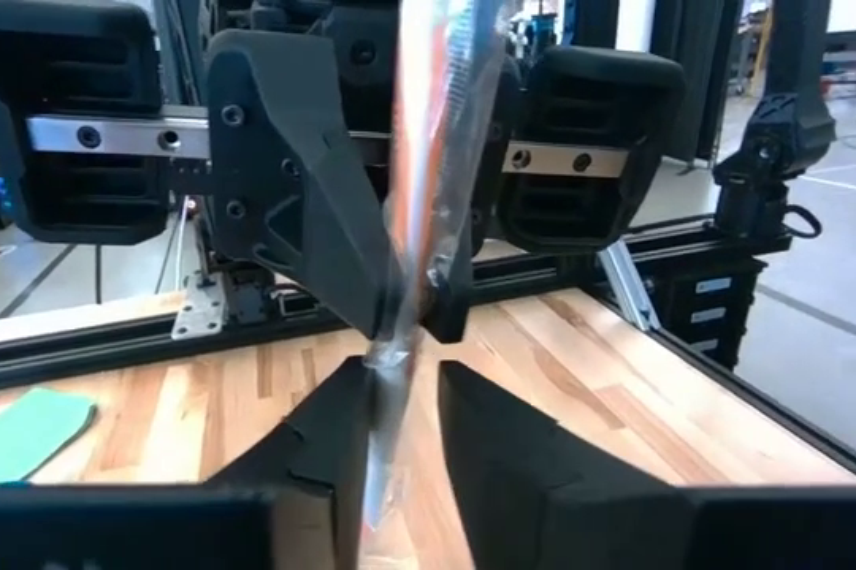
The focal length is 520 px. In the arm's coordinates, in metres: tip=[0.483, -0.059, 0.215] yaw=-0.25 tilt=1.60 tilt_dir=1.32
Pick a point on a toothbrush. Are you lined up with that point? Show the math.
Toothbrush: at (425, 143)
Going straight down, the gripper lands at: (405, 379)
Gap right in the image ≈ 0.007 m
Gap up in the image ≈ -0.006 m (measured parallel to the ground, though from here the point appears above the landing spot)
Image right, in the arm's axes = (cos(yaw), sin(yaw)) = (cos(-0.25), sin(-0.25)) = (0.969, -0.247)
Image up, in the arm's axes = (-sin(yaw), cos(yaw)) = (0.247, 0.969)
Move = gap right × image right + gap up × image up = 0.007 × (0.969, -0.247) + (-0.006) × (0.247, 0.969) = (0.005, -0.008) m
New position = tip + move = (0.483, -0.059) + (0.005, -0.008) = (0.488, -0.067) m
Length of the move = √(0.005² + (-0.008)²) = 0.009 m
Lined up (within 0.02 m)? 0.009 < 0.02, so yes
